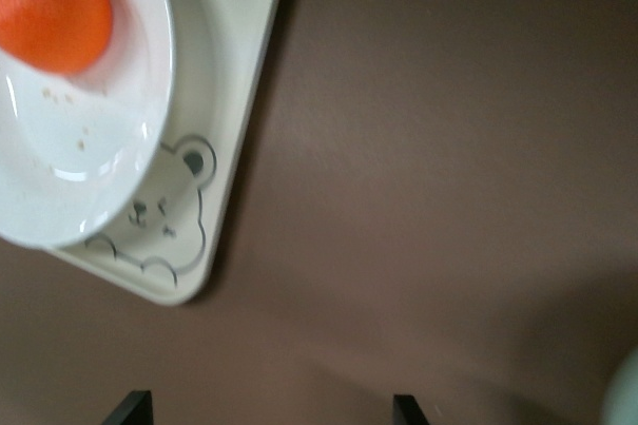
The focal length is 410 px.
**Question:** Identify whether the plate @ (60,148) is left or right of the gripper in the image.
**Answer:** left

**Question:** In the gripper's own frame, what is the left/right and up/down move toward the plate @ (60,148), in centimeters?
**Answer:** 17.1 centimeters left / 12.3 centimeters up

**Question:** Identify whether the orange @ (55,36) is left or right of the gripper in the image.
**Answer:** left

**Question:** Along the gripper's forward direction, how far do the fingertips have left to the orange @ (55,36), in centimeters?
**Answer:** 10.2 centimeters

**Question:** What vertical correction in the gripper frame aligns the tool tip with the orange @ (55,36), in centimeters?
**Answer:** 18.1 centimeters up

